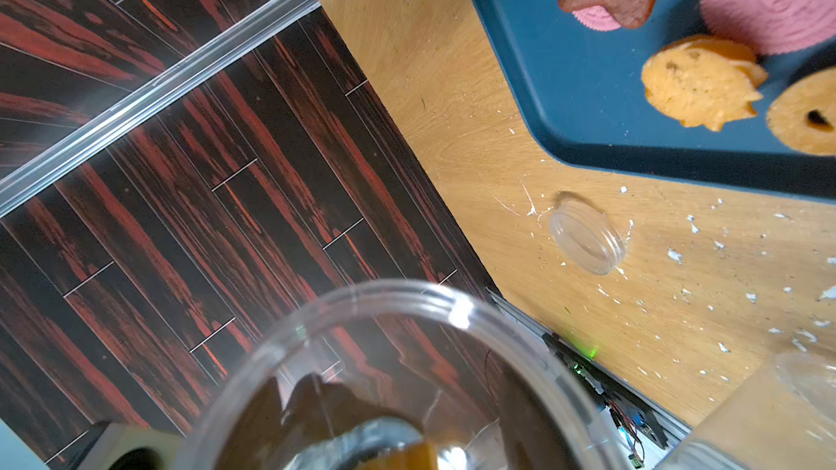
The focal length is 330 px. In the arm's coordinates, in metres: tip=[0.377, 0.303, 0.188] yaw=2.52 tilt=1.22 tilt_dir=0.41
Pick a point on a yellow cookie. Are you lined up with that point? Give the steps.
Yellow cookie: at (701, 83)
Spot straight below the gripper: (816, 54)
Offset right in the picture ~ -0.013 m
Offset up in the picture ~ -0.020 m
Picture right, in the arm's axes = (cos(yaw), sin(yaw)) = (cos(2.52), sin(2.52)) = (-0.813, 0.582)
Picture up, in the arm's axes = (-sin(yaw), cos(yaw)) = (-0.582, -0.813)
Move = offset right * picture right + offset up * picture up = -0.013 * (-0.813, 0.582) + (-0.020) * (-0.582, -0.813) = (0.022, 0.009) m
Target = tip + move = (0.377, 0.303) + (0.022, 0.009) = (0.399, 0.312) m
Length of the move = sqrt(0.022**2 + 0.009**2) = 0.024 m
Lined up (within 0.02 m)? 0.024 >= 0.02, so no
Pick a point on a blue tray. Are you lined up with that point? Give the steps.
Blue tray: at (591, 119)
Spot straight below the gripper: (816, 54)
Offset right in the picture ~ -0.026 m
Offset up in the picture ~ -0.098 m
Picture right, in the arm's axes = (cos(yaw), sin(yaw)) = (cos(2.52), sin(2.52)) = (-0.813, 0.582)
Picture up, in the arm's axes = (-sin(yaw), cos(yaw)) = (-0.582, -0.813)
Move = offset right * picture right + offset up * picture up = -0.026 * (-0.813, 0.582) + (-0.098) * (-0.582, -0.813) = (0.078, 0.065) m
Target = tip + move = (0.377, 0.303) + (0.078, 0.065) = (0.455, 0.368) m
Length of the move = sqrt(0.078**2 + 0.065**2) = 0.102 m
Lined up (within 0.02 m)? 0.102 >= 0.02, so no
